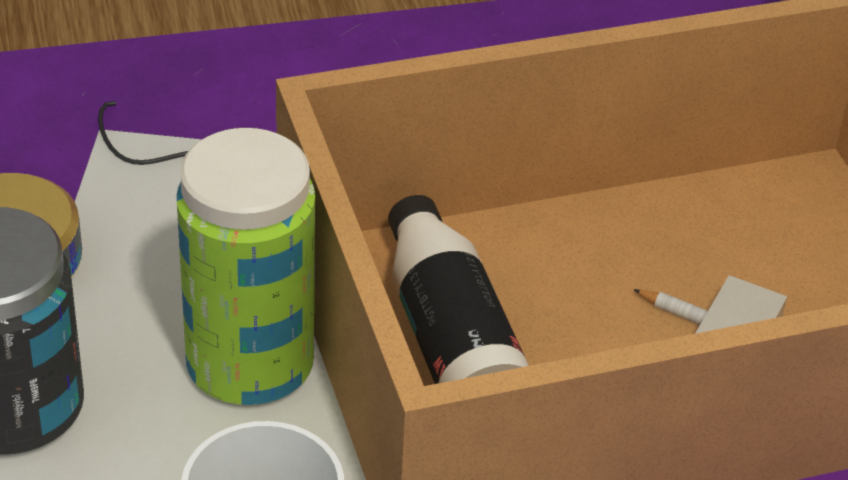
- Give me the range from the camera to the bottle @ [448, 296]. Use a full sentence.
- The z-distance from the camera to the bottle @ [448, 296] is 111.3 centimetres.
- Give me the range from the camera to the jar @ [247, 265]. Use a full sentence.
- The z-distance from the camera to the jar @ [247, 265] is 103.8 centimetres.
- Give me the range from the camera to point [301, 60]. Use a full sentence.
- The z-distance from the camera to point [301, 60] is 134.5 centimetres.
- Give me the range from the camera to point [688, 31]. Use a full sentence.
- The z-distance from the camera to point [688, 31] is 118.9 centimetres.
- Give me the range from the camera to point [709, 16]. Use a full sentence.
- The z-distance from the camera to point [709, 16] is 119.9 centimetres.
